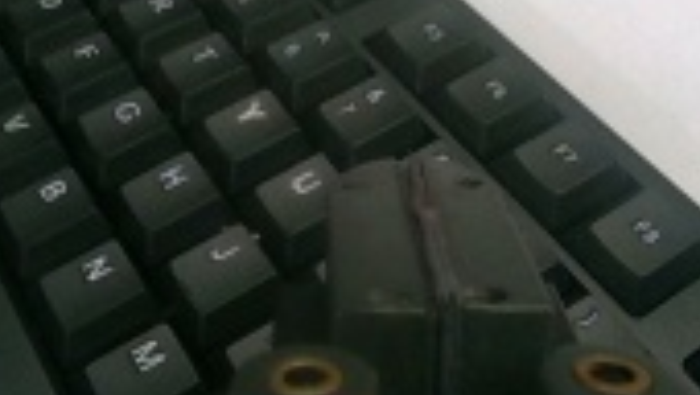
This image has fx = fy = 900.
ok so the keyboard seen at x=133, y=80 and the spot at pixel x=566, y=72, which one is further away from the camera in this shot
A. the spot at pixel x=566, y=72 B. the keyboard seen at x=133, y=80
A
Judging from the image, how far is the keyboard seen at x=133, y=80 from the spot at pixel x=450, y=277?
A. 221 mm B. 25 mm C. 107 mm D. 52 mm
C
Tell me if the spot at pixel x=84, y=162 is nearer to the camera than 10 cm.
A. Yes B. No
B
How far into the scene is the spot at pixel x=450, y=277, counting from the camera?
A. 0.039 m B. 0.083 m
B
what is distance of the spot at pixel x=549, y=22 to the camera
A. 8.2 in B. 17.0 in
A
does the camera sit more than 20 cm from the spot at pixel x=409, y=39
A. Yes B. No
B
